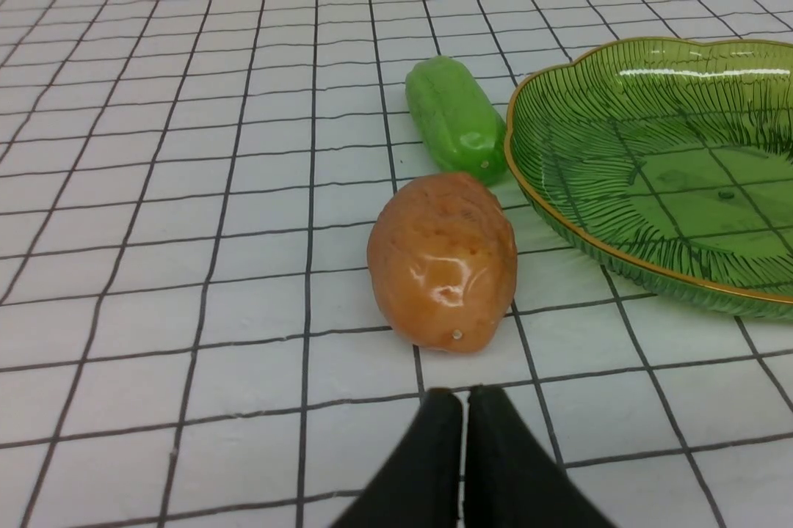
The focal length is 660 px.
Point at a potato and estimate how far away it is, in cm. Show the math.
Pixel: (443, 243)
Edge pixels: (368, 262), (517, 262)
Size in pixels = 517 - 368 = 149 px
Actual size ≈ 6.1 cm
Distance from the camera = focal length · actual size / size in pixels = 660 · 6.1 / 149 = 27.0 cm
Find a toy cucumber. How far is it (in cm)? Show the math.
Pixel: (456, 116)
Edge pixels: (425, 144), (489, 100)
Size in pixels = √((489 - 425)² + (144 - 100)²) = 78 px
Actual size ≈ 4.4 cm
Distance from the camera = focal length · actual size / size in pixels = 660 · 4.4 / 78 = 37.2 cm
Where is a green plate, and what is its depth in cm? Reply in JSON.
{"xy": [714, 158], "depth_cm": 39.1}
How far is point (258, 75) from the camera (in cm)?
48.2
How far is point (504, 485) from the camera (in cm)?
8.2
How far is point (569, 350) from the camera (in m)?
0.286
